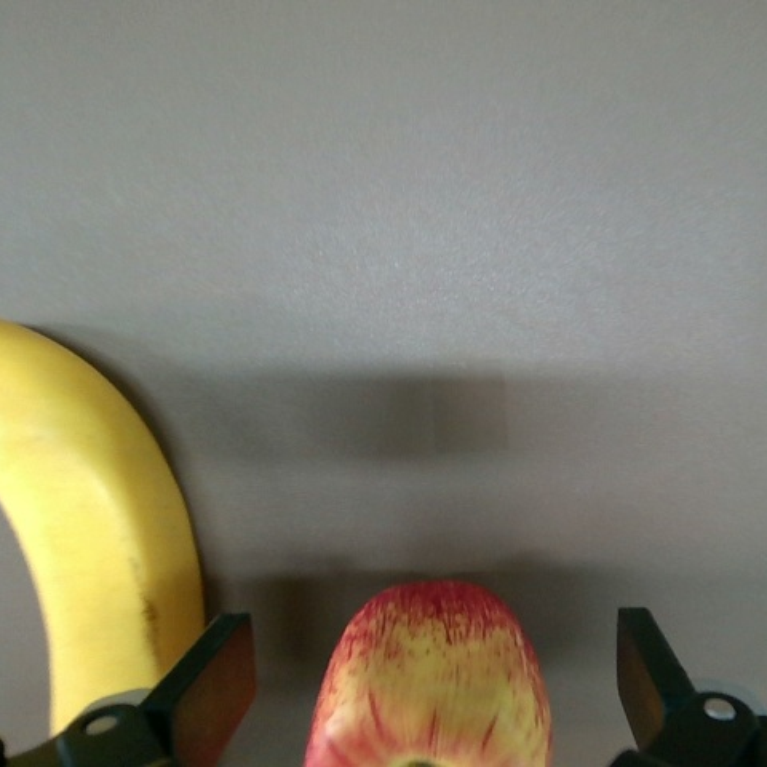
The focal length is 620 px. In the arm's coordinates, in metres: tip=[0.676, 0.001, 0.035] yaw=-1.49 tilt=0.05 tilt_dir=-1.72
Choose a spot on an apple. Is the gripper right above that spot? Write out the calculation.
Apple: pixel (429, 689)
Spot straight below the gripper: (440, 588)
Offset right in the picture: about -0.003 m
Offset up in the picture: about -0.013 m
Picture right, in the arm's axes = (cos(yaw), sin(yaw)) = (cos(-1.49), sin(-1.49)) = (0.081, -0.997)
Picture up, in the arm's axes = (-sin(yaw), cos(yaw)) = (0.997, 0.081)
Move = offset right * picture right + offset up * picture up = -0.003 * (0.081, -0.997) + (-0.013) * (0.997, 0.081) = (-0.013, 0.002) m
Target = tip + move = (0.676, 0.001) + (-0.013, 0.002) = (0.663, 0.003) m
Length of the move = sqrt((-0.013)^2 + 0.002^2) = 0.013 m
Lined up (within 0.02 m)? 0.013 < 0.02, so yes
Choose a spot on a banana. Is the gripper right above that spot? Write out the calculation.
Banana: pixel (91, 512)
Spot straight below the gripper: (440, 588)
Offset right in the picture: about -0.094 m
Offset up in the picture: about 0.030 m
Picture right, in the arm's axes = (cos(yaw), sin(yaw)) = (cos(-1.49), sin(-1.49)) = (0.081, -0.997)
Picture up, in the arm's axes = (-sin(yaw), cos(yaw)) = (0.997, 0.081)
Move = offset right * picture right + offset up * picture up = -0.094 * (0.081, -0.997) + 0.030 * (0.997, 0.081) = (0.022, 0.096) m
Target = tip + move = (0.676, 0.001) + (0.022, 0.096) = (0.698, 0.097) m
Length of the move = sqrt(0.022^2 + 0.096^2) = 0.098 m
Lined up (within 0.02 m)? 0.098 >= 0.02, so no
